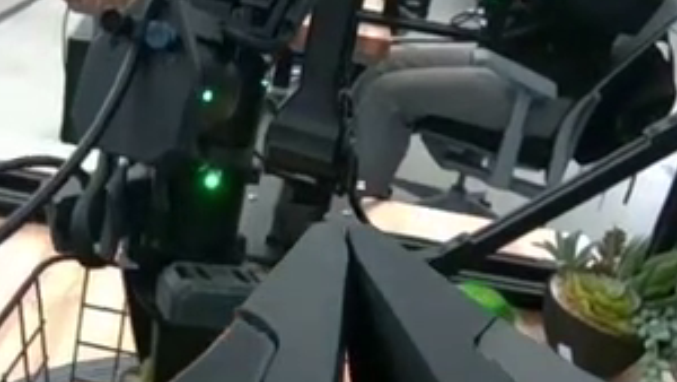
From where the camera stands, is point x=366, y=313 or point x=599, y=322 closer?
Looks like point x=366, y=313.
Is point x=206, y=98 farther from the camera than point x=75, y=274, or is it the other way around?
It's point x=75, y=274.
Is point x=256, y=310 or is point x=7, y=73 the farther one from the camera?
Point x=7, y=73, it's more distant.
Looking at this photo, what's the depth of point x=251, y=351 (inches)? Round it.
That's 3 inches.
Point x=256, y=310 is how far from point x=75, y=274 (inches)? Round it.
That's roughly 25 inches.
